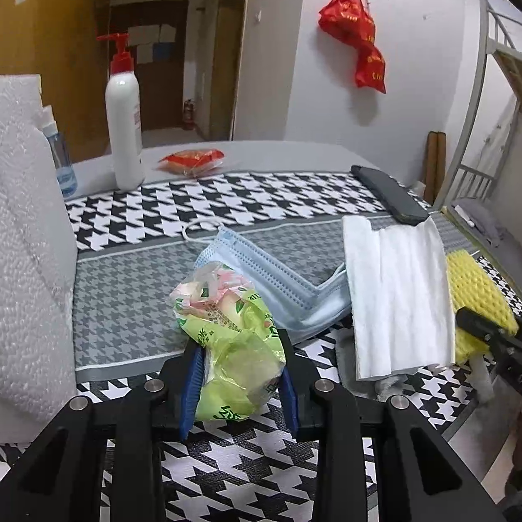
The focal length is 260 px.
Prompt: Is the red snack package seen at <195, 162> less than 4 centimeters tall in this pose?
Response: Yep

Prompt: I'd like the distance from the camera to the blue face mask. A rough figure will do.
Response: Roughly 13 centimeters

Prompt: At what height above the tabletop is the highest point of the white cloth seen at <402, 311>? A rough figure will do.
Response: Roughly 6 centimeters

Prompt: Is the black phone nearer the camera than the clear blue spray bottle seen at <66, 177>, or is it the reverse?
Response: The clear blue spray bottle

